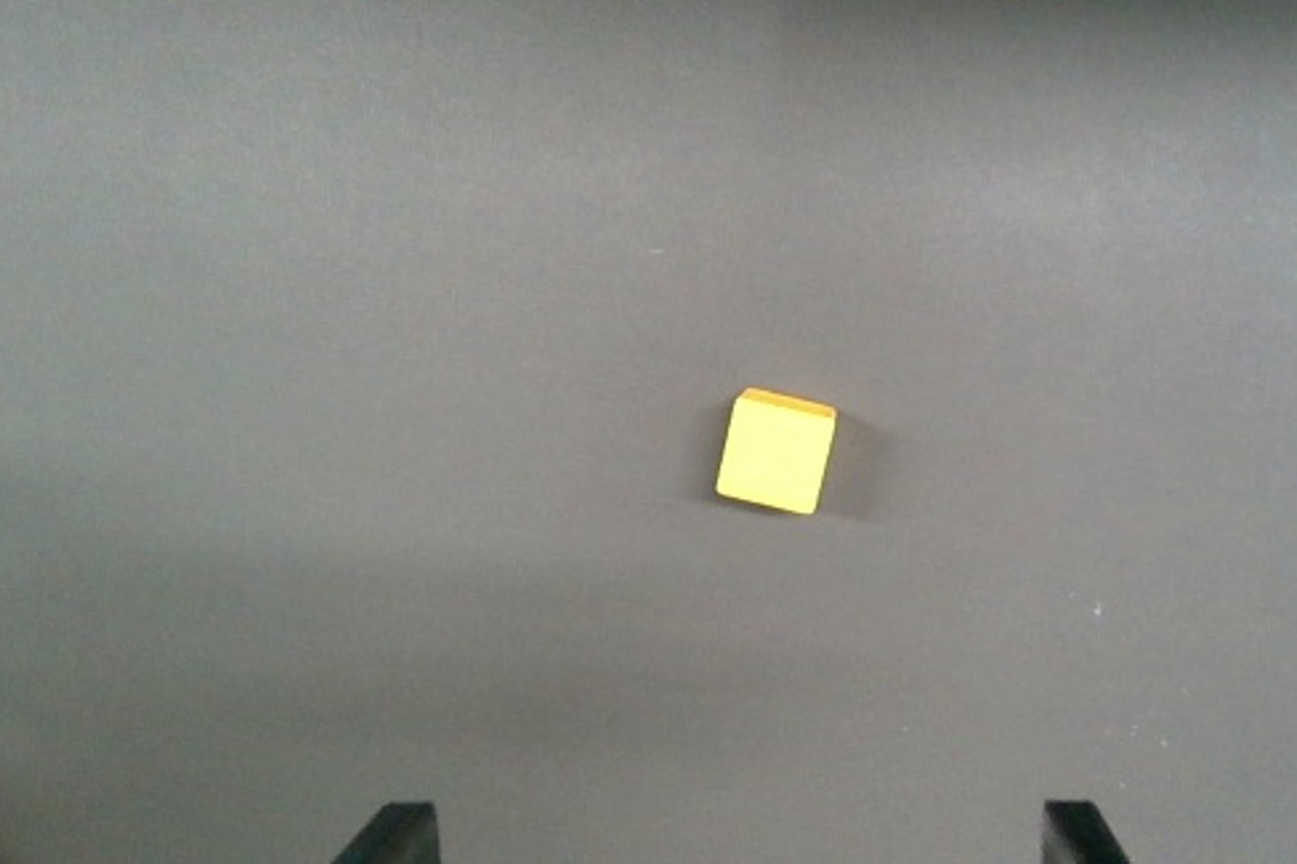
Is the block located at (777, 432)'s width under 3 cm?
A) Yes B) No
B

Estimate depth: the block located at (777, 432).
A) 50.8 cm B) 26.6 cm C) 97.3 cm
A

